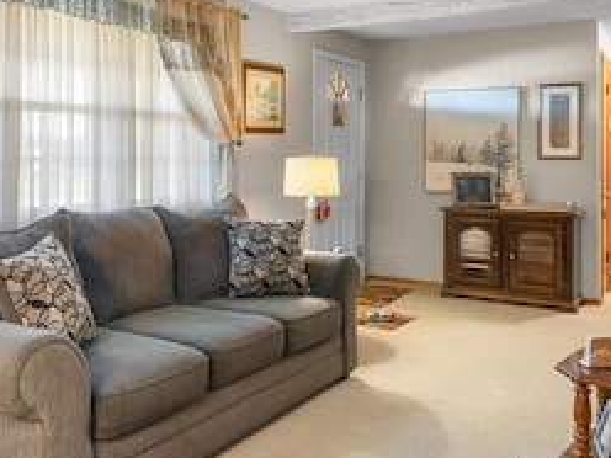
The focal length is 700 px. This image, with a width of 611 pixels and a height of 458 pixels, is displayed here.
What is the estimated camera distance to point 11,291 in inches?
105

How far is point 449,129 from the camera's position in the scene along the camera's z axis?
6.75m

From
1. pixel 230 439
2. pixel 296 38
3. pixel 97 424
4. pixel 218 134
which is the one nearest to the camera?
pixel 97 424

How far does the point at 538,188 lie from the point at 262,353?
4021mm

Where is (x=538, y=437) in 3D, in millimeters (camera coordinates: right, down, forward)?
(1026, 918, 3444)

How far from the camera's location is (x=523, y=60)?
6.42 m

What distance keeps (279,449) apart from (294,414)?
15.9 inches

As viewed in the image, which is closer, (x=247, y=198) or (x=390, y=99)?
(x=247, y=198)

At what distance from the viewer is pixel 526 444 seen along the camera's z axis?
3360 mm

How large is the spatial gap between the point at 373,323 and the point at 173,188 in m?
1.93

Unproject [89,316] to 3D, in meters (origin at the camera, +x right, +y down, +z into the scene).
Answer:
(-0.93, 0.36, 2.97)

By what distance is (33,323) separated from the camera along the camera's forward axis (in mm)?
2682

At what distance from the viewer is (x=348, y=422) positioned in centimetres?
352

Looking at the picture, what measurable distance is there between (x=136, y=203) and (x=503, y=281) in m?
3.48

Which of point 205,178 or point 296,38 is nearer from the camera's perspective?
point 205,178

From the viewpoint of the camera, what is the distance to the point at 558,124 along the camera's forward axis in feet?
20.8

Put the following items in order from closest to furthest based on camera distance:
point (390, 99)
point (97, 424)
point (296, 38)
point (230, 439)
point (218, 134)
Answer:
point (97, 424)
point (230, 439)
point (218, 134)
point (296, 38)
point (390, 99)

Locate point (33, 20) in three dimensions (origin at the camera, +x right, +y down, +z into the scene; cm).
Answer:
(-136, -103, 328)

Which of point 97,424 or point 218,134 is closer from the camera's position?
point 97,424

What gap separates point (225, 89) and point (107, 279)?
5.76 ft

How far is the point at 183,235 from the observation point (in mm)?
3929

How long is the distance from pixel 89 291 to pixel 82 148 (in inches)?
32.3

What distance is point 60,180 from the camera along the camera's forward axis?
11.7 feet
